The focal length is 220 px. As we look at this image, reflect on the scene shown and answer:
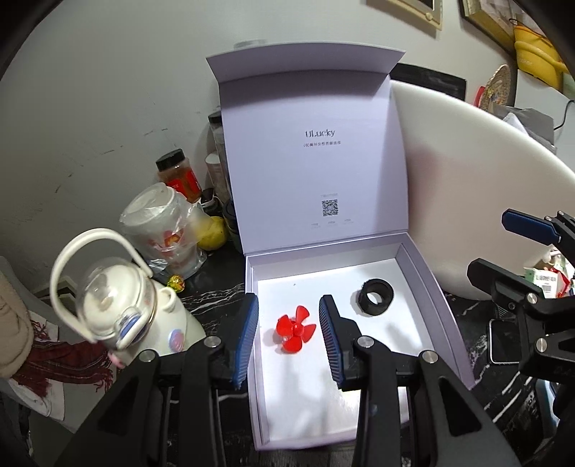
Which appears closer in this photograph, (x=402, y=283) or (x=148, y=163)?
(x=402, y=283)

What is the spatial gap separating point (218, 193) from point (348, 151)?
0.902ft

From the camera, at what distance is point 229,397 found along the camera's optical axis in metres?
0.205

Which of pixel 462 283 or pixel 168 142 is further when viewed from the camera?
pixel 168 142

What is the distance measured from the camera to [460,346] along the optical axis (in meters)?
0.162

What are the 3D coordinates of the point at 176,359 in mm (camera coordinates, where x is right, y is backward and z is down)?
(-44, -71, 46)

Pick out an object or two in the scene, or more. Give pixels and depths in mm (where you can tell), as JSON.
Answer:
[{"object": "bagged cup", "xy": [162, 226], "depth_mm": 258}, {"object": "open white box", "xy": [428, 287], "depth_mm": 233}, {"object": "lid", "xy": [309, 162], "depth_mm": 243}, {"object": "white kettle", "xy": [119, 313], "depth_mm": 126}, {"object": "black ring", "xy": [376, 297]}, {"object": "red propeller", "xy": [295, 329], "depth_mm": 232}]

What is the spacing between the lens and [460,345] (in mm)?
163

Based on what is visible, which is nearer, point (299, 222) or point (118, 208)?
point (299, 222)

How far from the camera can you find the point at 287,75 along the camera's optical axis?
0.694ft

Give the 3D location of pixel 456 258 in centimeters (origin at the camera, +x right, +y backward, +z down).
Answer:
(23.0, -23.3, 2.0)

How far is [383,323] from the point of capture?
0.811 feet

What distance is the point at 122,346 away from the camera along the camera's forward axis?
114 millimetres

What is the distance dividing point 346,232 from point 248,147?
6.25 inches

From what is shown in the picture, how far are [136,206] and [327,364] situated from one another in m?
0.318

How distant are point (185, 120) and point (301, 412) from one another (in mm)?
496

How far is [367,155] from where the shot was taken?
0.242 metres

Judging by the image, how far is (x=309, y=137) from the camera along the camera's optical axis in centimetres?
23.5
